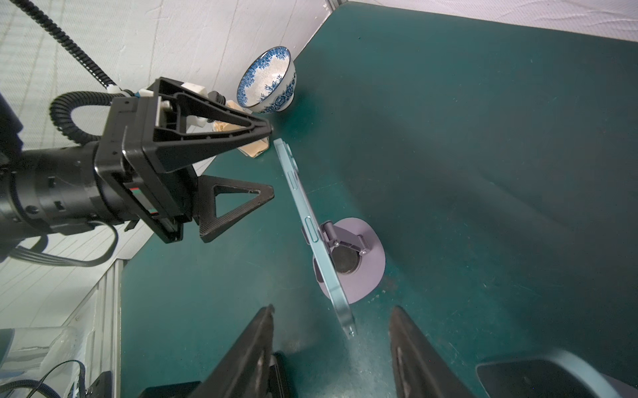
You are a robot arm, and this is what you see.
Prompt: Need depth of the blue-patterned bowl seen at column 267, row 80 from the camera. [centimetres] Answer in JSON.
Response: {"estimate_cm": 43.3}

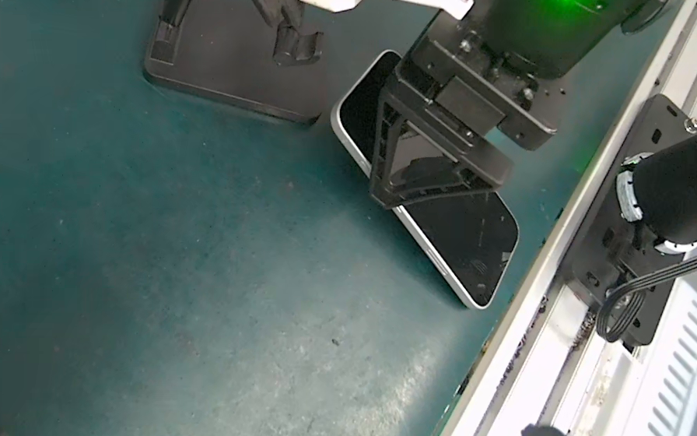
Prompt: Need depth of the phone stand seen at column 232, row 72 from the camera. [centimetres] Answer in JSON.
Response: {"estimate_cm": 31.6}

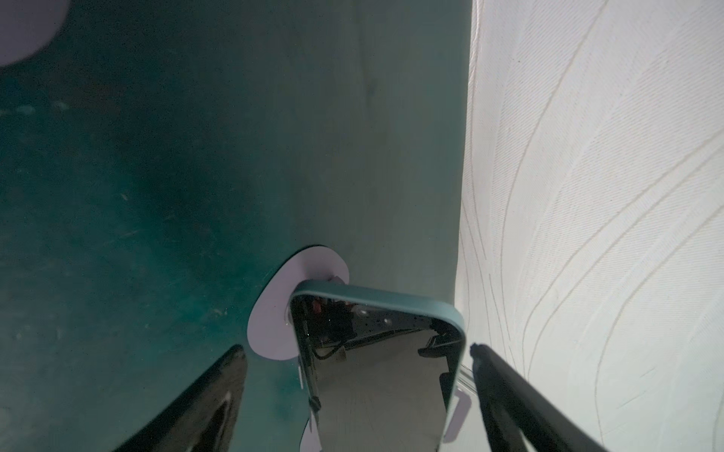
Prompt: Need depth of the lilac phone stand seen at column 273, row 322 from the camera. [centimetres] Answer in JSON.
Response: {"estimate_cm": 17.2}

